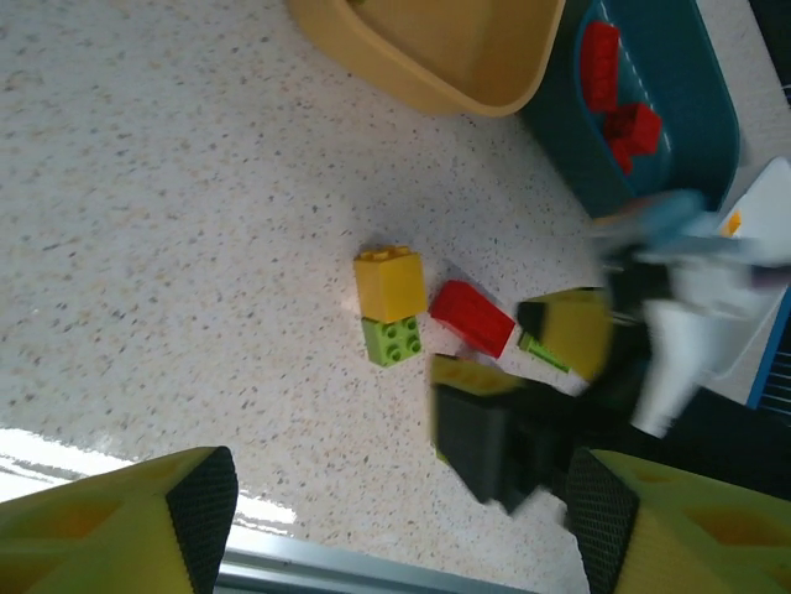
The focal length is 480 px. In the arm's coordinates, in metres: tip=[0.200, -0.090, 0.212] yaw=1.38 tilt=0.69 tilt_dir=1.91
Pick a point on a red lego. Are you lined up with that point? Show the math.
Red lego: at (465, 312)
Where the gripper would land if lowered vertically: (184, 316)
Error right in the image ≈ 0.182 m
Error up in the image ≈ -0.012 m
Image right, in the arm's axes = (cos(yaw), sin(yaw)) = (cos(1.38), sin(1.38)) = (0.190, 0.982)
Image up, in the arm's axes = (-sin(yaw), cos(yaw)) = (-0.982, 0.190)
Move = error right · image right + error up · image up = 0.182 · (0.190, 0.982) + (-0.012) · (-0.982, 0.190) = (0.046, 0.176) m
New position = tip + move = (0.200, -0.090) + (0.046, 0.176) = (0.246, 0.086) m
Length of the move = √(0.046² + 0.176²) = 0.182 m
Lined up (within 0.02 m)? 0.182 ≥ 0.02, so no
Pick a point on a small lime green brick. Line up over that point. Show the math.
Small lime green brick: at (391, 343)
Where the gripper would land if lowered vertically: (184, 316)
Error right in the image ≈ 0.120 m
Error up in the image ≈ -0.027 m
Image right, in the arm's axes = (cos(yaw), sin(yaw)) = (cos(1.38), sin(1.38)) = (0.190, 0.982)
Image up, in the arm's axes = (-sin(yaw), cos(yaw)) = (-0.982, 0.190)
Move = error right · image right + error up · image up = 0.120 · (0.190, 0.982) + (-0.027) · (-0.982, 0.190) = (0.049, 0.113) m
New position = tip + move = (0.200, -0.090) + (0.049, 0.113) = (0.249, 0.023) m
Length of the move = √(0.049² + 0.113²) = 0.123 m
Lined up before the move (within 0.02 m)? 0.123 ≥ 0.02, so no
